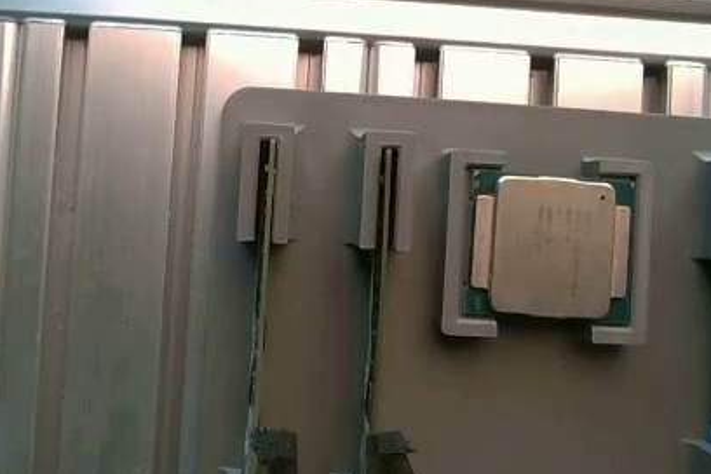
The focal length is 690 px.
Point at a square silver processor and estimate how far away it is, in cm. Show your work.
Pixel: (555, 223)
Opposite edges: (549, 315), (557, 178)
Size in the image = sqrt((557 - 549)**2 + (315 - 178)**2) = 137 px
True size ~ 4.3 cm
Depth = focal length * true size / size in the image = 690 * 4.3 / 137 = 21.7 cm
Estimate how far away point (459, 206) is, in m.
0.215
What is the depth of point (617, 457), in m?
0.224
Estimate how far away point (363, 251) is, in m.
0.224
